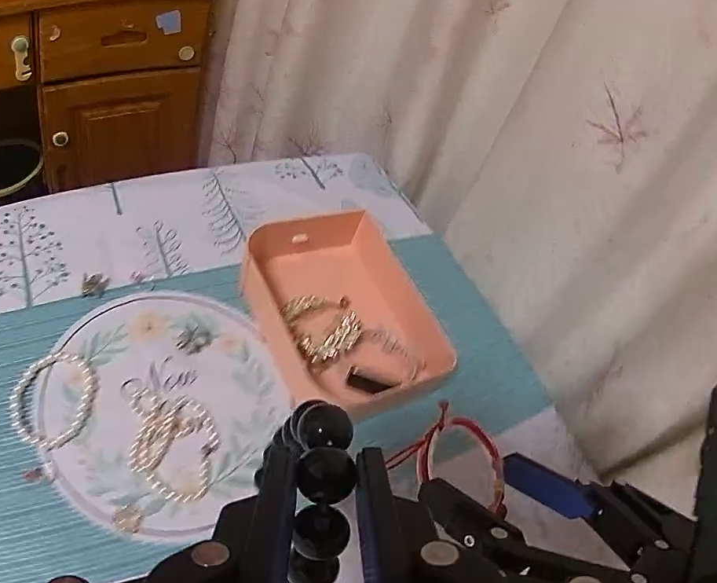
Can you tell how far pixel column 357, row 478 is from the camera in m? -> 0.113 m
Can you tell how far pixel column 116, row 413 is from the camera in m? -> 0.316 m
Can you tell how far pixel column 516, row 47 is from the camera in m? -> 0.451 m
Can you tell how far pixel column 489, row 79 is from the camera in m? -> 0.499 m
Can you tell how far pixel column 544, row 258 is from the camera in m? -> 0.469 m
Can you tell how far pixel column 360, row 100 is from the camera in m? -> 0.662 m
